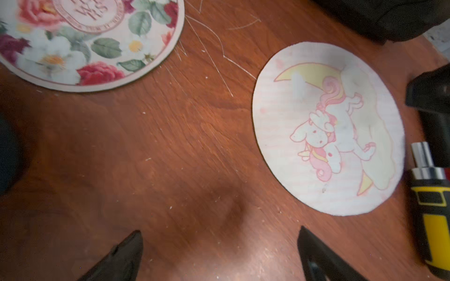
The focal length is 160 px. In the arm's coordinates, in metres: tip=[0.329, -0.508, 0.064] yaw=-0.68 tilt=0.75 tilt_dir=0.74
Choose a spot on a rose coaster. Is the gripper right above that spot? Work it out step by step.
Rose coaster: at (74, 45)
Spot straight below the gripper: (215, 220)
Error right in the picture ≈ -0.138 m
Error up in the picture ≈ 0.150 m
Picture right, in the arm's axes = (cos(yaw), sin(yaw)) = (cos(-0.68), sin(-0.68)) = (0.778, -0.629)
Picture up, in the arm's axes = (-sin(yaw), cos(yaw)) = (0.629, 0.778)
Move = error right · picture right + error up · picture up = -0.138 · (0.778, -0.629) + 0.150 · (0.629, 0.778) = (-0.013, 0.204) m
Goal = tip + move = (0.329, -0.508) + (-0.013, 0.204) = (0.316, -0.304) m
Length of the move = √((-0.013)² + 0.204²) = 0.204 m
Lined up (within 0.02 m)? 0.204 ≥ 0.02, so no
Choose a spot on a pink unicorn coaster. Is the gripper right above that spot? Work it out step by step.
Pink unicorn coaster: at (330, 132)
Spot straight below the gripper: (215, 220)
Error right in the picture ≈ 0.123 m
Error up in the picture ≈ 0.079 m
Picture right, in the arm's axes = (cos(yaw), sin(yaw)) = (cos(-0.68), sin(-0.68)) = (0.778, -0.629)
Picture up, in the arm's axes = (-sin(yaw), cos(yaw)) = (0.629, 0.778)
Move = error right · picture right + error up · picture up = 0.123 · (0.778, -0.629) + 0.079 · (0.629, 0.778) = (0.145, -0.016) m
Goal = tip + move = (0.329, -0.508) + (0.145, -0.016) = (0.474, -0.524) m
Length of the move = √(0.145² + (-0.016)²) = 0.146 m
Lined up (within 0.02 m)? 0.146 ≥ 0.02, so no
